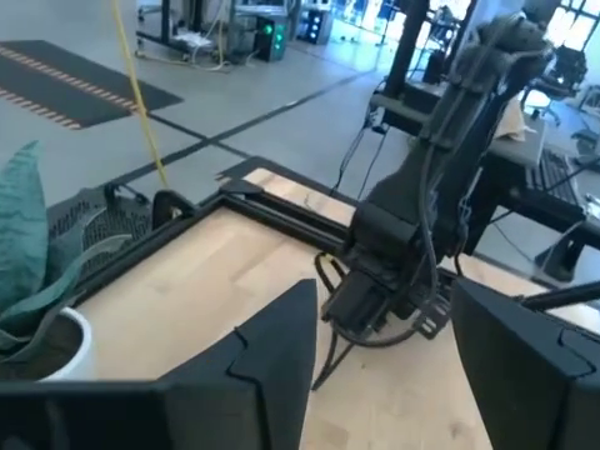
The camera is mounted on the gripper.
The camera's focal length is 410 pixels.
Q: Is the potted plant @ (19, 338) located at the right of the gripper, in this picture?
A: No
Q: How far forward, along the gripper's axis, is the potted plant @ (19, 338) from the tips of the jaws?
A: 6.4 inches
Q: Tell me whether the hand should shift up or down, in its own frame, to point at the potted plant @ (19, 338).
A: Down
